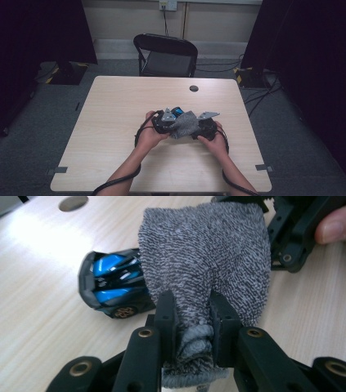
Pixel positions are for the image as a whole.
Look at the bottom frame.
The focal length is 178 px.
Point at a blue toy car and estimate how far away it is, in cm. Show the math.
Location: (112, 283)
Opposite edges: (103, 253), (122, 318)
Apparent span = sqrt((122 - 103)^2 + (318 - 253)^2) = 68 px
Real span: about 6.8 cm
Depth = focal length * real span / apparent span = 178 * 6.8 / 68 = 17.8 cm
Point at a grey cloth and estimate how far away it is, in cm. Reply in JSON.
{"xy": [204, 257], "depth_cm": 10.5}
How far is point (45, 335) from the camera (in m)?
0.172
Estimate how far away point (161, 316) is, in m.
0.079
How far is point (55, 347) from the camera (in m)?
0.165
